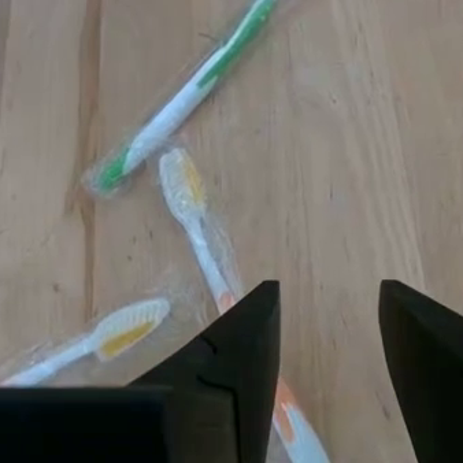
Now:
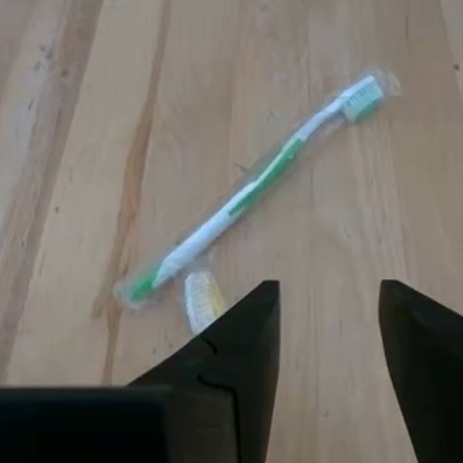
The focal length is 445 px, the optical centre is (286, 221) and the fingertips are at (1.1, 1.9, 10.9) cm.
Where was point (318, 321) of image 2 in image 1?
[306, 193]
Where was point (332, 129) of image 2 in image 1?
out of view
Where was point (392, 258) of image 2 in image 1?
[383, 120]
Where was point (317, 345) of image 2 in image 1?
[307, 218]
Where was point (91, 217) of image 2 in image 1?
[48, 107]
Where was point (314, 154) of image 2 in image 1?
[288, 10]
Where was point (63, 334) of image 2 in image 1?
[37, 233]
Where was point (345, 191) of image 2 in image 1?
[327, 50]
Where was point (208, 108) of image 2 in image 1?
out of view
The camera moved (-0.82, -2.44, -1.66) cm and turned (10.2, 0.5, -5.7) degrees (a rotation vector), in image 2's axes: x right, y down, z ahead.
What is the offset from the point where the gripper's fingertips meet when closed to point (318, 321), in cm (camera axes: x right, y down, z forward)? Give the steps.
In image 1: (306, 193)
Lens distortion: small
Without the rotation = (306, 193) rotated by (-10.2, -0.5, 5.7) degrees = (301, 274)
Parallax in y = 274 - 321 = -47 px
Pixels from centre = 274 - 221 = 53 px
Depth = (focal length * move down - pixels from centre * move ahead) / parallax = (445 * (-2.44) - 53 * (-1.66)) / (-47) = (-1085.8 - (-87.98)) / (-47) = -997.82 / (-47) = 21.2 cm
Right of the camera = (x - centre x) * depth / focal length = (318 - 286) * 21.2 / 445 = 1.5 cm
Down from the camera = (y - centre y) * depth / focal length = (321 - 221) * 21.2 / 445 = 4.8 cm
From the fingertips = (right, down, depth) - fingertips = (1.5, 4.8, 21.2) - (1.1, 1.9, 10.9) = (0.4, 2.9, 10.3) cm
Between the fingers? no
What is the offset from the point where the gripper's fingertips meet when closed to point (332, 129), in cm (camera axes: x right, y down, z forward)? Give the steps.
In image 1: out of view, so can't triangulate
Depth: about 25.8 cm
Right of the camera = (x - centre x) * depth / focal length = (332 - 286) * 25.8 / 445 = 2.7 cm
Down from the camera = (y - centre y) * depth / focal length = (129 - 221) * 25.8 / 445 = -5.3 cm
From the fingertips = (right, down, depth) - fingertips = (2.7, -5.3, 25.8) - (1.1, 1.9, 10.9) = (1.6, -7.2, 14.9) cm
Between the fingers? no
